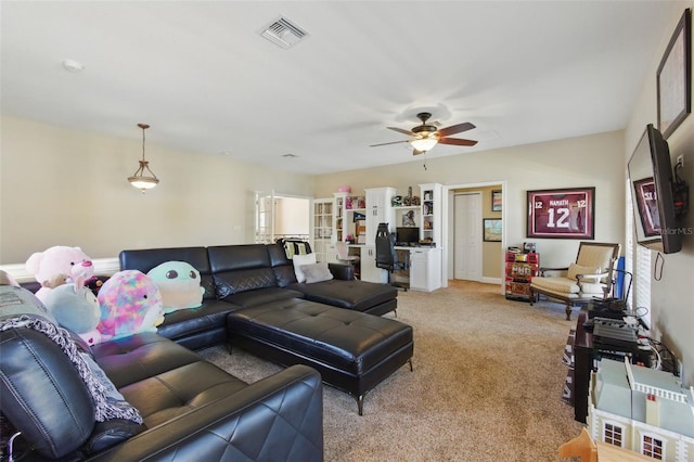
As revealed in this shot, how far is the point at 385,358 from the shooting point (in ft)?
7.08

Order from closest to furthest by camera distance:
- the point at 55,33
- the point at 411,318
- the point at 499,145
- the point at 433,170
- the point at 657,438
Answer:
1. the point at 657,438
2. the point at 55,33
3. the point at 411,318
4. the point at 499,145
5. the point at 433,170

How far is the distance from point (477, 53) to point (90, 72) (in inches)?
130

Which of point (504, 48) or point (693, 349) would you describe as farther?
point (504, 48)

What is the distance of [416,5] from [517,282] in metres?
4.36

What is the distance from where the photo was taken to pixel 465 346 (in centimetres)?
305

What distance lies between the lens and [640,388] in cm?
130

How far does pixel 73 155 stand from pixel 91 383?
4.67m

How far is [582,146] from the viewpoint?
4.54 meters

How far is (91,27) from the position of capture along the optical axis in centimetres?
212

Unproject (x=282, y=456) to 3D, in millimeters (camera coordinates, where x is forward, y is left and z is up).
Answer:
(1148, 243, -848)

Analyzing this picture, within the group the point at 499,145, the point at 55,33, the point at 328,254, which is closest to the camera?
the point at 55,33

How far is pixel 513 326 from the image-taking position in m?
3.64

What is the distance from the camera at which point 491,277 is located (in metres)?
6.64

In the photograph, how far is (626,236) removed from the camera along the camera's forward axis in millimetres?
4227

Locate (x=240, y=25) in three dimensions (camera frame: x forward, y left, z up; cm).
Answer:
(208, 73, 140)

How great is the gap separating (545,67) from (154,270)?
397 cm

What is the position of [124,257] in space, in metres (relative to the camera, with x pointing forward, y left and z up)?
(2.98, 2.18, -0.26)

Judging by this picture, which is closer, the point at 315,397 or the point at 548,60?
the point at 315,397

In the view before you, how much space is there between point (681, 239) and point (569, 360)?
3.82 ft

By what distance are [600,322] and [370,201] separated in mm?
4753

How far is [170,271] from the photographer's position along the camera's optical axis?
9.56 ft

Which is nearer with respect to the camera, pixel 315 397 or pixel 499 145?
pixel 315 397
